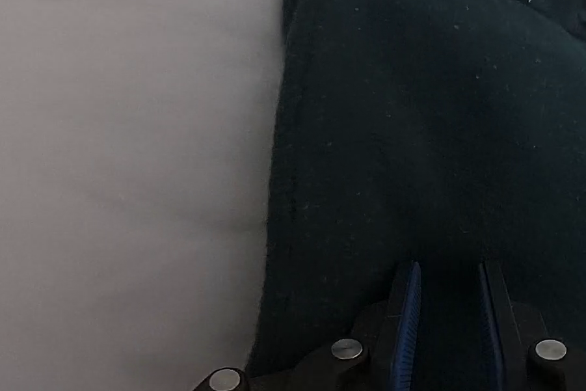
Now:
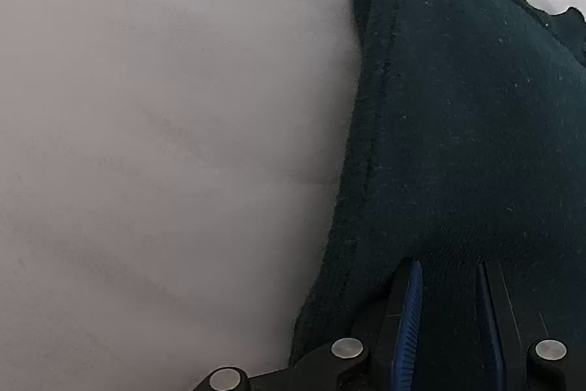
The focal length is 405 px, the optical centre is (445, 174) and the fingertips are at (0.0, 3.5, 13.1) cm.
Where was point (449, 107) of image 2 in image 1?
[387, 121]
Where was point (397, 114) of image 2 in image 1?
[321, 143]
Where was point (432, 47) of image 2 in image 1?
[364, 58]
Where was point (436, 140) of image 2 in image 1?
[373, 162]
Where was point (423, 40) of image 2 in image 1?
[353, 52]
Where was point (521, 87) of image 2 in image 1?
[484, 79]
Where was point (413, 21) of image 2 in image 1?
[338, 33]
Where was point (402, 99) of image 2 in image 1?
[325, 124]
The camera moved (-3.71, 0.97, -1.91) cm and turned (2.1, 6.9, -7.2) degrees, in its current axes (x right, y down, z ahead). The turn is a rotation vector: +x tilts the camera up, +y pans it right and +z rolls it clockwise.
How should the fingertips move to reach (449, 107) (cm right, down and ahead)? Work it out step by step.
In image 1: (387, 121)
Lens distortion: small
Corrected for the turn = (387, 121) rotated by (-2.1, -6.9, 7.2) degrees = (343, 125)
Parallax in x = 343 - 449 = -106 px
Pixels from centre = 343 - 445 = -102 px
Depth = (focal length * move right - pixels from centre * move ahead) / parallax = (405 * (-3.71) - (-102) * (-1.91)) / (-106) = (-1502.55 - 194.82) / (-106) = -1697.37 / (-106) = 16.0 cm
Right of the camera = (x - centre x) * depth / focal length = (449 - 445) * 16.0 / 405 = 0.2 cm
Down from the camera = (y - centre y) * depth / focal length = (107 - 174) * 16.0 / 405 = -2.6 cm
From the fingertips = (right, down, depth) - fingertips = (0.2, -2.6, 16.0) - (0.0, 3.5, 13.1) = (0.2, -6.1, 2.9) cm
Between the fingers? no
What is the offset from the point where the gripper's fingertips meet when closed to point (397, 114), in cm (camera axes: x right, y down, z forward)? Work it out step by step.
In image 1: (321, 143)
Lens distortion: small
Corrected for the turn = (321, 143) rotated by (-2.1, -6.9, 7.2) degrees = (270, 138)
Parallax in x = 270 - 397 = -127 px
Pixels from centre = 270 - 445 = -175 px
Depth = (focal length * move right - pixels from centre * move ahead) / parallax = (405 * (-3.71) - (-175) * (-1.91)) / (-127) = (-1502.55 - 334.25) / (-127) = -1836.8 / (-127) = 14.5 cm
Right of the camera = (x - centre x) * depth / focal length = (397 - 445) * 14.5 / 405 = -1.7 cm
Down from the camera = (y - centre y) * depth / focal length = (114 - 174) * 14.5 / 405 = -2.1 cm
From the fingertips = (right, down, depth) - fingertips = (-1.7, -2.1, 14.5) - (0.0, 3.5, 13.1) = (-1.7, -5.6, 1.4) cm
Between the fingers? no
